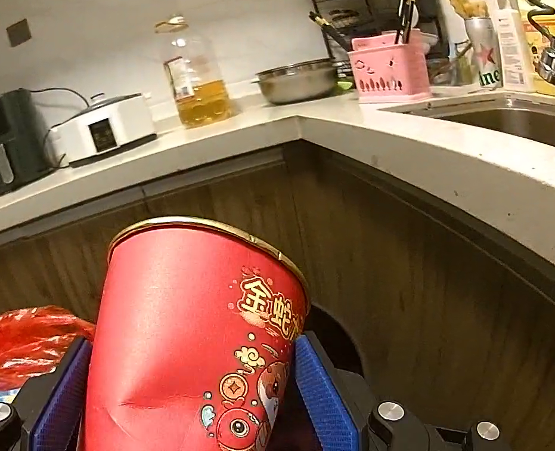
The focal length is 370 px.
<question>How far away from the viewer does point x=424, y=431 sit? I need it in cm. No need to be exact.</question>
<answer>7 cm.</answer>
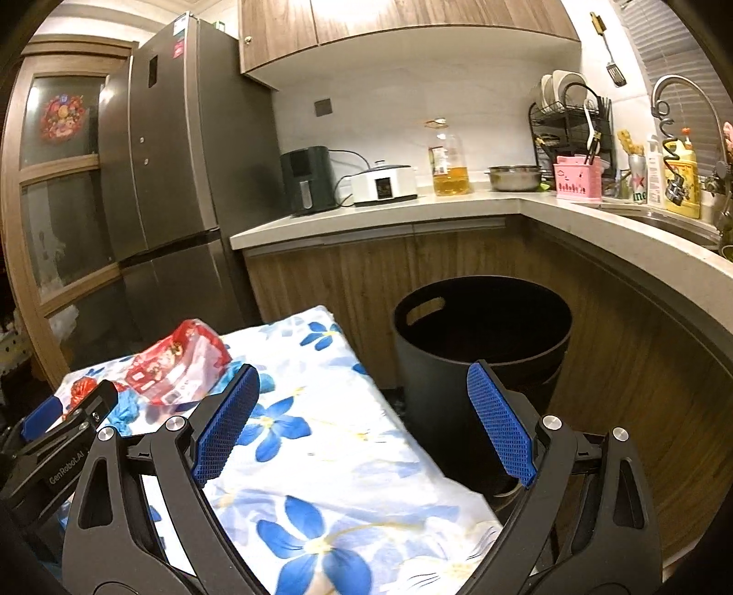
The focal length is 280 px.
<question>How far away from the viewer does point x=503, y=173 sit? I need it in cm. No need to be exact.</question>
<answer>99 cm.</answer>
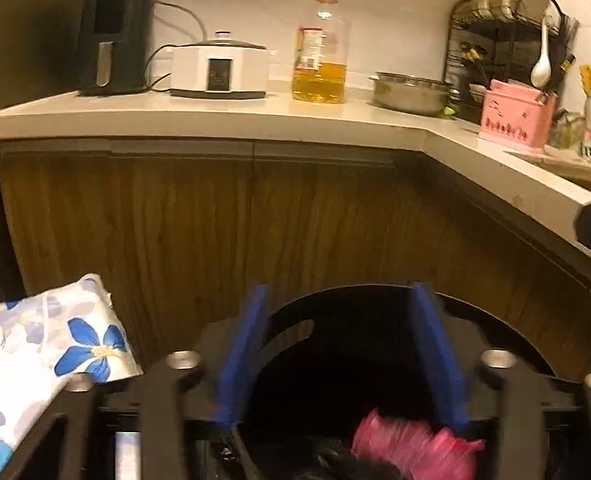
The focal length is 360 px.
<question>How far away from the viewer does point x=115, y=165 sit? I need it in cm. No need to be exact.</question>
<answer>65 cm.</answer>
